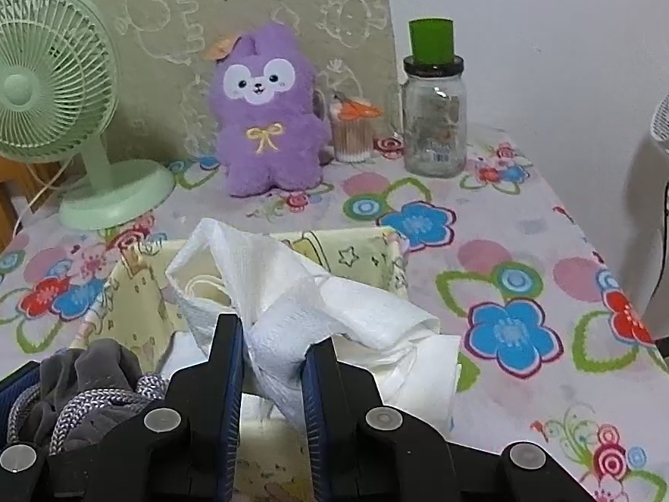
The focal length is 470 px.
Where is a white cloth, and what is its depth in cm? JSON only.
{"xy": [288, 302], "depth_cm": 12.2}
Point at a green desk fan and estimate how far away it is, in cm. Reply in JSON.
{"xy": [31, 67], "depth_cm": 42.0}
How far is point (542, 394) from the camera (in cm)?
26.7
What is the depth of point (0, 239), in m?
0.79
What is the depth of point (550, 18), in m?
0.55
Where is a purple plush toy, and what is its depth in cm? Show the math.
Position in the image: (271, 135)
Edge pixels: (215, 114), (311, 102)
Size in the image = √((311 − 215)² + (114 − 102)²) = 97 px
True size ≈ 12.0 cm
Depth = focal length × true size / size in the image = 470 × 12.0 / 97 = 58.1 cm
